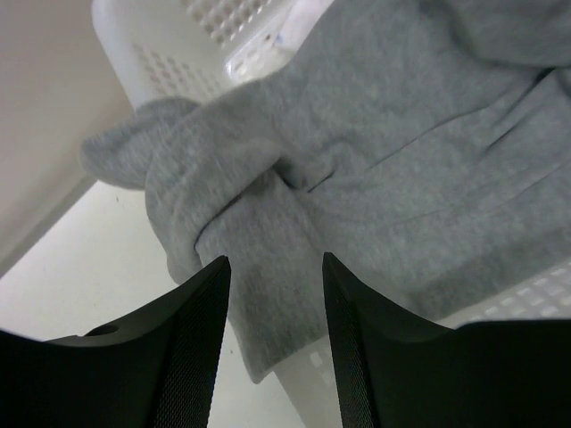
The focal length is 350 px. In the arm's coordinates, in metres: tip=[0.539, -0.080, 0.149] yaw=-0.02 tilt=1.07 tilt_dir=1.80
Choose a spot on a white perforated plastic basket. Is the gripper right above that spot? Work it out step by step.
White perforated plastic basket: at (153, 62)
Where the gripper would land: (307, 263)
Error right in the image ≈ -0.104 m
Error up in the image ≈ 0.136 m
Image right, in the arm's axes = (cos(yaw), sin(yaw)) = (cos(-0.02), sin(-0.02)) = (1.000, -0.020)
Image up, in the arm's axes = (-sin(yaw), cos(yaw)) = (0.020, 1.000)
Move = error right × image right + error up × image up = -0.104 × (1.000, -0.020) + 0.136 × (0.020, 1.000) = (-0.101, 0.138) m
New position = tip + move = (0.539, -0.080) + (-0.101, 0.138) = (0.438, 0.058) m
Length of the move = √((-0.101)² + 0.138²) = 0.171 m
Lined up (within 0.02 m)? 0.171 ≥ 0.02, so no
